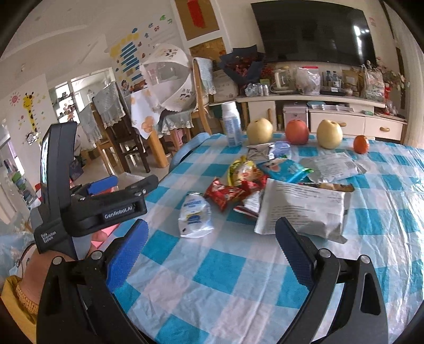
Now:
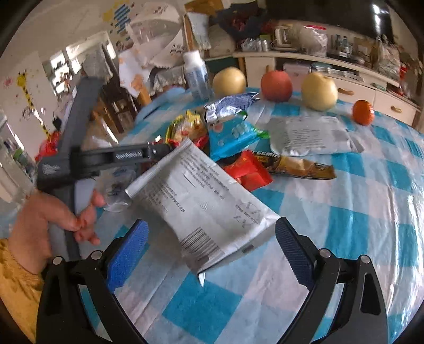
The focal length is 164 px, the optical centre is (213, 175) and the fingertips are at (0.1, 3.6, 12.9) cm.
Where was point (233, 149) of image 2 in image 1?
[293, 181]
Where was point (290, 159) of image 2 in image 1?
[327, 185]
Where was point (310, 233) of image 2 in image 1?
[348, 225]
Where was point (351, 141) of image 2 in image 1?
[357, 167]
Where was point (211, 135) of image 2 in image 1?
[271, 174]
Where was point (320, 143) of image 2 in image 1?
[340, 172]
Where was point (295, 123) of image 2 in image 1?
[321, 161]
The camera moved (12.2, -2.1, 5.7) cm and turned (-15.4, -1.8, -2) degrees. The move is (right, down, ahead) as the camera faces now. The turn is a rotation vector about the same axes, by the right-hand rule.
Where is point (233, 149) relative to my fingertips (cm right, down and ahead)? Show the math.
Same point in image 1: (293, 181)
Lens distortion: too large to triangulate
Depth: about 19.4 cm
Right of the camera = (x - centre x) * depth / focal length = (233 - 213) * 19.4 / 164 = 2.4 cm
Down from the camera = (y - centre y) * depth / focal length = (149 - 175) * 19.4 / 164 = -3.1 cm
Offset = (right, down, depth) - fingertips = (2.4, -3.1, 19.4) - (0.1, 3.6, 12.9) = (2.3, -6.7, 6.5) cm
Between the fingers? no
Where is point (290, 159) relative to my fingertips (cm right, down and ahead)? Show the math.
Same point in image 1: (327, 185)
Lens distortion: too large to triangulate
Depth: about 17.9 cm
Right of the camera: about 9.2 cm
Down from the camera: about -1.8 cm
Offset = (right, down, depth) - fingertips = (9.2, -1.8, 17.9) - (0.1, 3.6, 12.9) = (9.1, -5.4, 5.0) cm
Between the fingers? no
